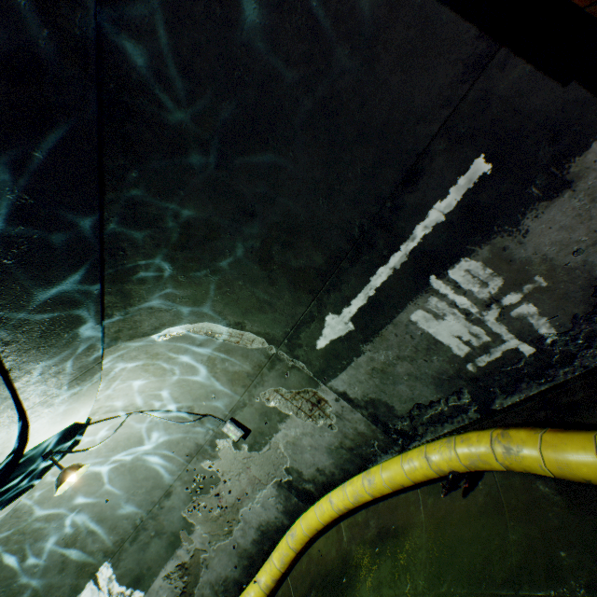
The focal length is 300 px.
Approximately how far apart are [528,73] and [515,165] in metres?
0.60

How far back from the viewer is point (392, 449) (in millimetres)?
4754

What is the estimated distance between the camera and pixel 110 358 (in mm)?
3902

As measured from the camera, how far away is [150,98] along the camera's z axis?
1.92 metres

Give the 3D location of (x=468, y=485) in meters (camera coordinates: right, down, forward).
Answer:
(2.10, 2.30, 3.68)

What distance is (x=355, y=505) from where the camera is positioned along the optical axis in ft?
16.4

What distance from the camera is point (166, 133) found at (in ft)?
7.04

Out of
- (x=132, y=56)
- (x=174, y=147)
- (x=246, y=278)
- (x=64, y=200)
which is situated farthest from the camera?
(x=246, y=278)

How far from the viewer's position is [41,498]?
4816 mm

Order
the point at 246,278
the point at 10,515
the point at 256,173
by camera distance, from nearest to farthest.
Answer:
the point at 256,173, the point at 246,278, the point at 10,515

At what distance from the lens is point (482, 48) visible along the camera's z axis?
2.07m

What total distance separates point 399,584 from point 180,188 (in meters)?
5.26

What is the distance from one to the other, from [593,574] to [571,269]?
7.90ft

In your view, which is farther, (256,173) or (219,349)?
(219,349)

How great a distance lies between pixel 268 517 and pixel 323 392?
341 cm

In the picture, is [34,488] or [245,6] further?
[34,488]

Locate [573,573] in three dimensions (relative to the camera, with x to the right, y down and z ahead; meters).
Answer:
(2.24, 2.24, 2.43)

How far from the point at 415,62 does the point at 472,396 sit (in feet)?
11.4

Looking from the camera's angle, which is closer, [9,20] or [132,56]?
[9,20]

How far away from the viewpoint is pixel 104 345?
3.60 m

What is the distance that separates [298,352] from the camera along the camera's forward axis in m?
4.59

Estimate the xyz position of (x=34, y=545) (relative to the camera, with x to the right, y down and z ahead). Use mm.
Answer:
(-4373, 4094, 4953)

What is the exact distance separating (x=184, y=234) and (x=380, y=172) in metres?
1.96
